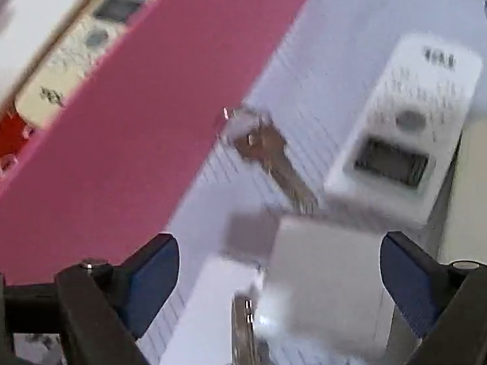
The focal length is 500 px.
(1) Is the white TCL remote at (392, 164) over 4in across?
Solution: no
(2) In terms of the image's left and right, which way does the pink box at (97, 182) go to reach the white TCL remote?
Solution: right
